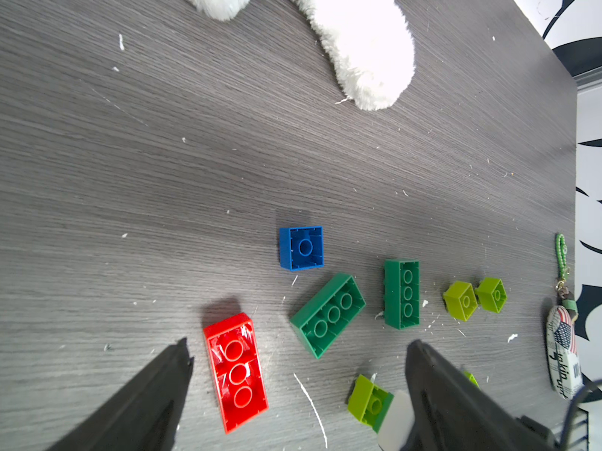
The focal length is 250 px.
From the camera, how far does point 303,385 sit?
0.226 metres

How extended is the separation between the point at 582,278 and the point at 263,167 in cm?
80.8

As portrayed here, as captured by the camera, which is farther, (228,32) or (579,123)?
(579,123)

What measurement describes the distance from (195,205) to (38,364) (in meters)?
0.119

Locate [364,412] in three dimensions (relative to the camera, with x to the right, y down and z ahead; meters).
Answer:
(0.056, 0.156, 0.232)

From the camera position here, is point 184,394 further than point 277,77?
No

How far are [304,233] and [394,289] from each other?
0.393ft

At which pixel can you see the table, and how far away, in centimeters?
[82,156], 14.8 centimeters

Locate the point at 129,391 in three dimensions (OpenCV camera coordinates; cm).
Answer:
(-5.1, 4.6, 7.4)

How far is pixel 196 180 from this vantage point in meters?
0.181

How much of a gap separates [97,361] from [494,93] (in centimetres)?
58.1

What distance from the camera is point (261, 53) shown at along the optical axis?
0.207 meters

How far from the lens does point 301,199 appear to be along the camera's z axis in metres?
0.226

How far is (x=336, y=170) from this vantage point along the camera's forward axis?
246 mm

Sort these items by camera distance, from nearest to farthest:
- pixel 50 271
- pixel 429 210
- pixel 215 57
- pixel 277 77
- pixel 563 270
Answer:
pixel 50 271, pixel 215 57, pixel 277 77, pixel 429 210, pixel 563 270

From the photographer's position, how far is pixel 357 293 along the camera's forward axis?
0.753ft

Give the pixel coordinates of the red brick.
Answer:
(236, 370)

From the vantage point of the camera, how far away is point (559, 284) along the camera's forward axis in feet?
1.709

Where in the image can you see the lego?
[328,314]

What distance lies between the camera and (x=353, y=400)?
0.796 ft
